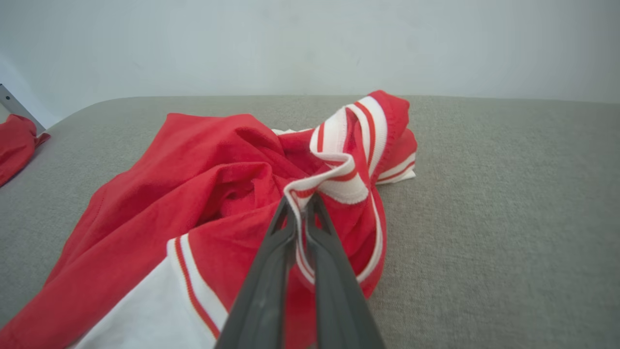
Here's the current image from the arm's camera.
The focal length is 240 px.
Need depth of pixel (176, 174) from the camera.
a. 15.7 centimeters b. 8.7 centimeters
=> a. 15.7 centimeters
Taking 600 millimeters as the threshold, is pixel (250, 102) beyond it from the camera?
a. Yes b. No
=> b. No
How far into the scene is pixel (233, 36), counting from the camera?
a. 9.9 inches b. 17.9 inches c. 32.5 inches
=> b. 17.9 inches
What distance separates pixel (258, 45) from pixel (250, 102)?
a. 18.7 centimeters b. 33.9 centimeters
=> a. 18.7 centimeters
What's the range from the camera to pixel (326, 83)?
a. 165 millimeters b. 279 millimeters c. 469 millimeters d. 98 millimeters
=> c. 469 millimeters
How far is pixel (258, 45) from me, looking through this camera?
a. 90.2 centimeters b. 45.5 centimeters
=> b. 45.5 centimeters
